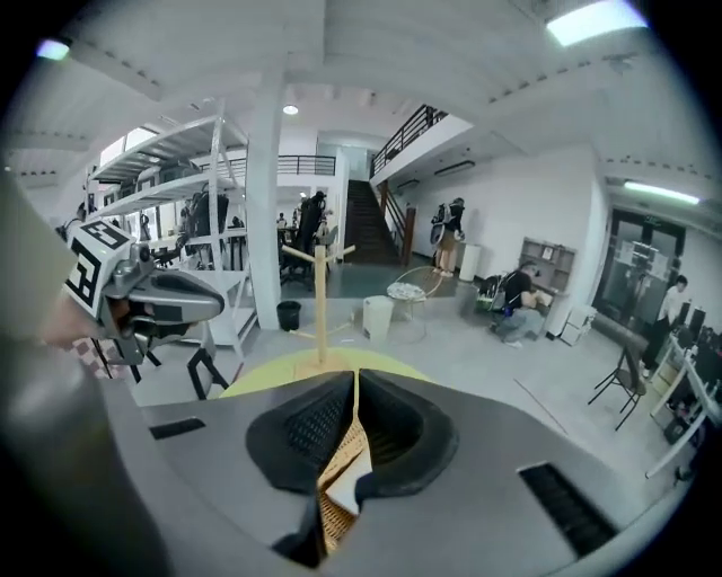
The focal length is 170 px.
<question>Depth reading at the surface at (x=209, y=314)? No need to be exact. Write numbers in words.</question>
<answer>Sixteen centimetres.</answer>
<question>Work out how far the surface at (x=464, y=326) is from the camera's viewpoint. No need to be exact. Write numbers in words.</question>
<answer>Two hundred four centimetres.</answer>
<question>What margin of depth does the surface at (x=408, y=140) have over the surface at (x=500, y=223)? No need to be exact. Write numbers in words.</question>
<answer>One hundred three centimetres.</answer>
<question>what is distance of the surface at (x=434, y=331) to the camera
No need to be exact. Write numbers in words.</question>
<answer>One hundred ninety-one centimetres.</answer>
